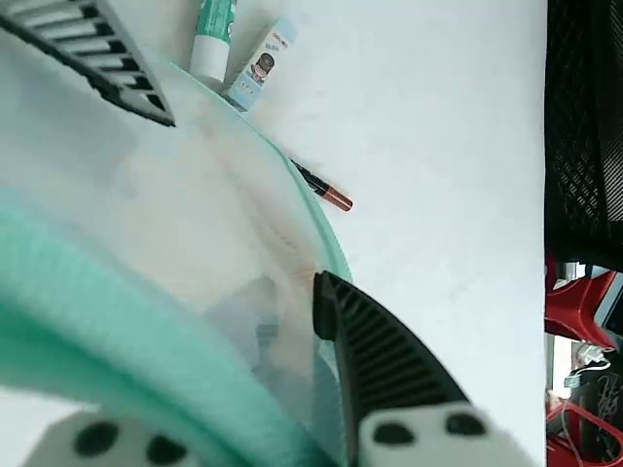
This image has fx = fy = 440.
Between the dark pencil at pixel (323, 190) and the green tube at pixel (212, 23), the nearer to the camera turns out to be the green tube.
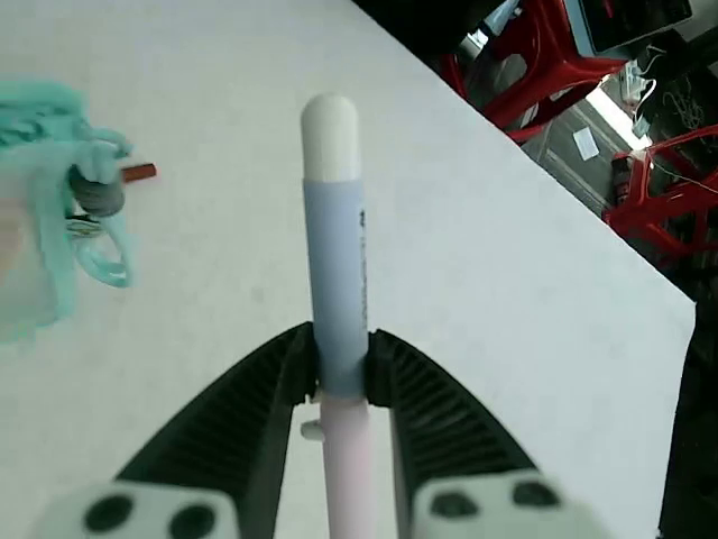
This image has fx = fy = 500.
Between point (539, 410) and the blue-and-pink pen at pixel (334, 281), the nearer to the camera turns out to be the blue-and-pink pen at pixel (334, 281).
